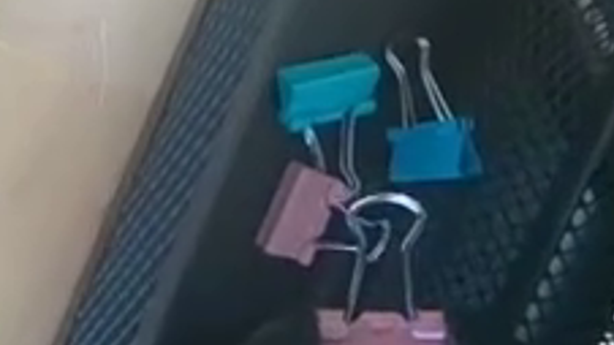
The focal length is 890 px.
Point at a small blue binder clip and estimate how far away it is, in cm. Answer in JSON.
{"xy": [433, 145], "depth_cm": 15.0}
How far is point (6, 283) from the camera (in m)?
0.14
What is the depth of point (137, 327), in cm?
12.6
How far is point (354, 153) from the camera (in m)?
0.15
